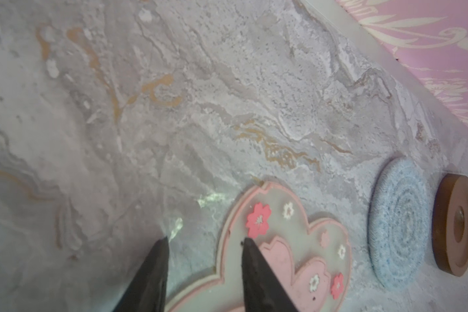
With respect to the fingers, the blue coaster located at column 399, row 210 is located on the right.
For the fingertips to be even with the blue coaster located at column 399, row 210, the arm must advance 79 mm.
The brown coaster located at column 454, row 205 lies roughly 337 mm from the fingertips.
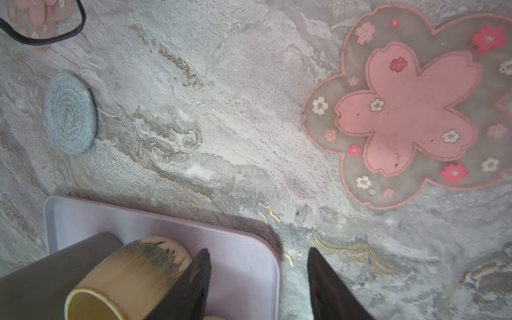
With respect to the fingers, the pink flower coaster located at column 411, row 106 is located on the right.
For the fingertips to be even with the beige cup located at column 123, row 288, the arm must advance 25 mm.
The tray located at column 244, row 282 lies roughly 141 mm from the fingertips.
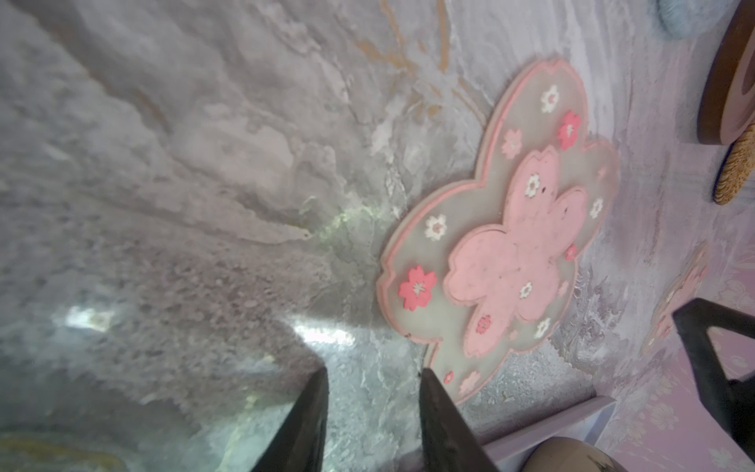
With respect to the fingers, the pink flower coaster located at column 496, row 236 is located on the right.
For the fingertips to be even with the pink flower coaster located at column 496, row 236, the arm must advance 42 mm.
